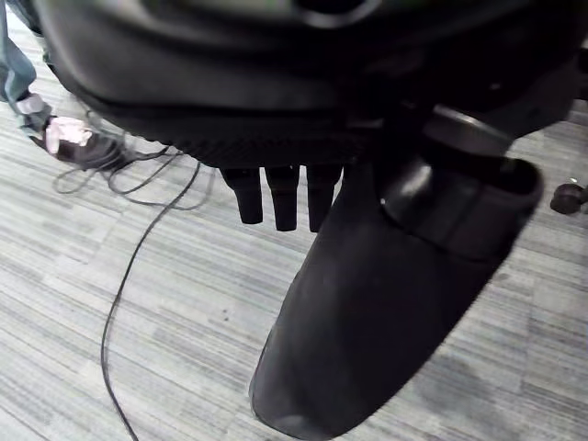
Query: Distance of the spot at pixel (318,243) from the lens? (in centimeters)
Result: 7.3 centimeters
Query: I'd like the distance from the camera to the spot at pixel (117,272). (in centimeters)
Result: 71.5 centimeters
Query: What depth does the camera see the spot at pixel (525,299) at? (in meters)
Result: 0.583 meters
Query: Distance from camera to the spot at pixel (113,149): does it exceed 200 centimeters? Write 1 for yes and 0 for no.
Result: 0
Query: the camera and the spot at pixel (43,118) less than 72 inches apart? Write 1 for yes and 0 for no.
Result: 1
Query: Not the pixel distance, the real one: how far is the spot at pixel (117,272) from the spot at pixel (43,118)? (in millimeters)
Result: 491 millimeters
